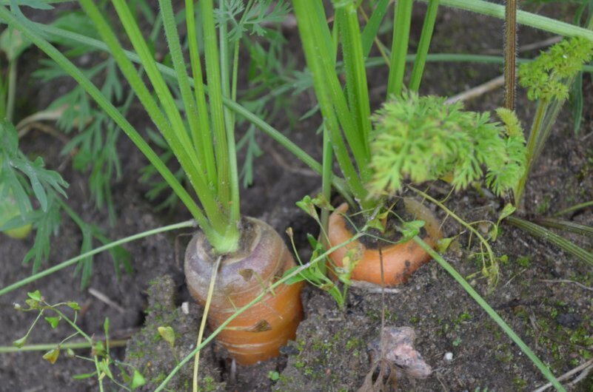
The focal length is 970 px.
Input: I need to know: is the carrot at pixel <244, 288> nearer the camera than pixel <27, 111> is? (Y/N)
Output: Y
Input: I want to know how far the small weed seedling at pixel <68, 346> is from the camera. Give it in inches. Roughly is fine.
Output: About 14 in
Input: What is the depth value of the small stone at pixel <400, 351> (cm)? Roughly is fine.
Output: About 34 cm
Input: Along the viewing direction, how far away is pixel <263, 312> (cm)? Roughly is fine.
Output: About 36 cm
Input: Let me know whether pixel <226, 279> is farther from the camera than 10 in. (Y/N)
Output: Y
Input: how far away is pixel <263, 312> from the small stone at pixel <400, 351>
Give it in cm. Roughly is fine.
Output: About 5 cm
